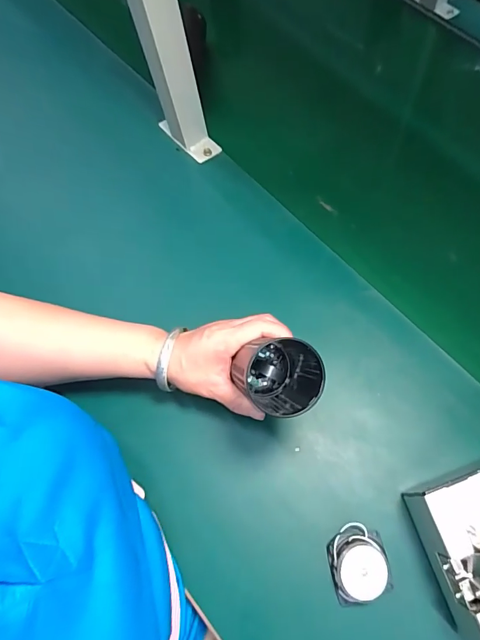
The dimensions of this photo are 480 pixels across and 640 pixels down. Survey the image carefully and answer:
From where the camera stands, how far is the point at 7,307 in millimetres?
382

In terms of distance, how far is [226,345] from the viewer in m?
0.342

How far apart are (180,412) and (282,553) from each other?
6.64 inches

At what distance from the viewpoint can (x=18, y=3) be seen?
0.753 metres

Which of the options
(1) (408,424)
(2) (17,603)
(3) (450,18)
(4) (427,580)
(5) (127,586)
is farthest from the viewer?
(3) (450,18)

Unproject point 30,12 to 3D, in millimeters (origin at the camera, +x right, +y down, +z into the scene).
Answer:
(-329, -512, 742)

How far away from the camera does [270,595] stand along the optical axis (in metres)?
0.345

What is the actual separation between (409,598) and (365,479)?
4.11 inches

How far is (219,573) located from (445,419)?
0.865 feet

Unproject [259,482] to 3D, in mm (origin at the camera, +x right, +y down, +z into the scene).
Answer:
(26, 162, 384)

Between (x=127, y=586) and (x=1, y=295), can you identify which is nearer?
(x=127, y=586)

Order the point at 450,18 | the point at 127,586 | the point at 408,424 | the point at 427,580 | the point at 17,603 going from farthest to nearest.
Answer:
the point at 450,18, the point at 408,424, the point at 427,580, the point at 127,586, the point at 17,603

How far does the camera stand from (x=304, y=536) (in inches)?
14.06

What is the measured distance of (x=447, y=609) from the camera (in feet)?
1.019

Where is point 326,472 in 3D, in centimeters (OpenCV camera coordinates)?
(9.3, 15.3, 37.6)

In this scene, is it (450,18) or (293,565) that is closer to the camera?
(293,565)

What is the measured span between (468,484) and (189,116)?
54.5 cm

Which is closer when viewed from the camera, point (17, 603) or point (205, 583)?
point (17, 603)

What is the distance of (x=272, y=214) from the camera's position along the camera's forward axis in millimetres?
540

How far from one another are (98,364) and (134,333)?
4.0 centimetres

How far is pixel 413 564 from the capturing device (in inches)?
12.88

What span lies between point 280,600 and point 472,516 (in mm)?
185

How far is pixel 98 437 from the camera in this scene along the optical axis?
0.302 metres
